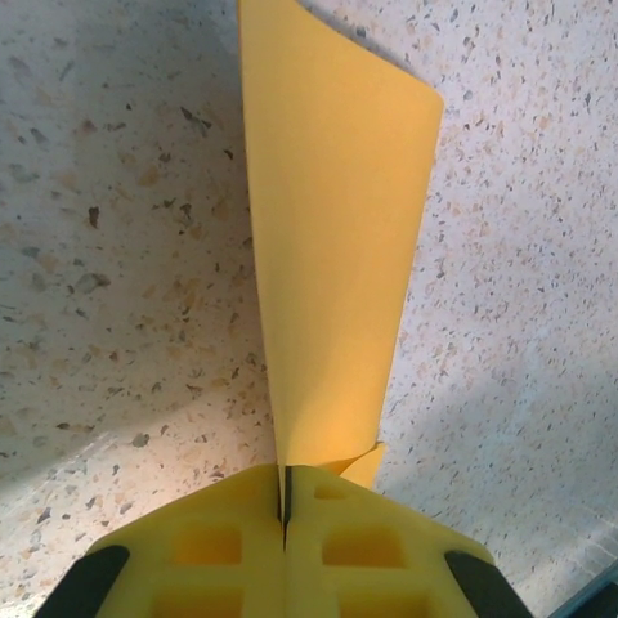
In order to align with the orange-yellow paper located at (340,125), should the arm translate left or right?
I'd say right.

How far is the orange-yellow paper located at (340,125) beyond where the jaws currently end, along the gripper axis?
The orange-yellow paper located at (340,125) is 2 in ahead.

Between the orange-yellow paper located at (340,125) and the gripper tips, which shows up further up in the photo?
In the photo, the orange-yellow paper located at (340,125) appears further up.

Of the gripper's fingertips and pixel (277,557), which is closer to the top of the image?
The gripper's fingertips are nearer the top of the image than pixel (277,557).

